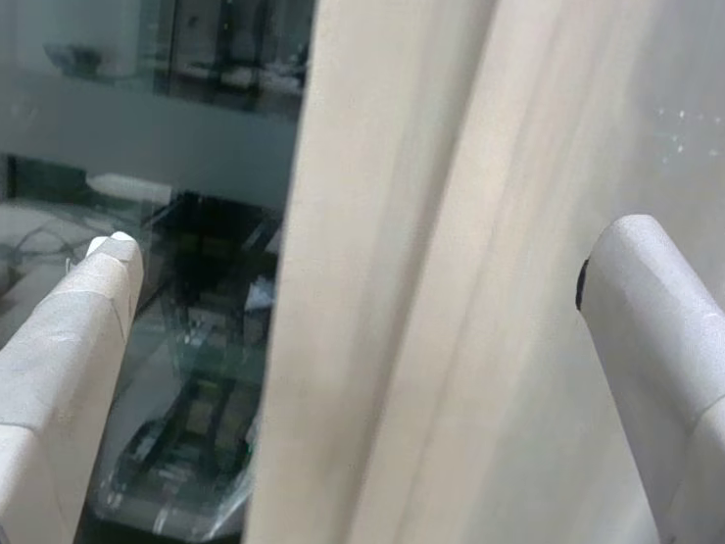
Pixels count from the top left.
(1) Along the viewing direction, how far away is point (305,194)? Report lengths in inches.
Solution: Maybe 14.1 in.
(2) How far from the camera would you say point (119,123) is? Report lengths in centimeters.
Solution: The depth is 50.5 cm.
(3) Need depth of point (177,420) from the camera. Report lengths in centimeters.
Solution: It's about 65.0 cm away.
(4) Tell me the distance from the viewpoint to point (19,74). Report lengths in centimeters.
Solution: Somewhere near 50.9 cm.
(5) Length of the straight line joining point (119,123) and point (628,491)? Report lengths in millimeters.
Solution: I get 475 mm.
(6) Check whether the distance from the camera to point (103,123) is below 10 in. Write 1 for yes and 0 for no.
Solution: 0
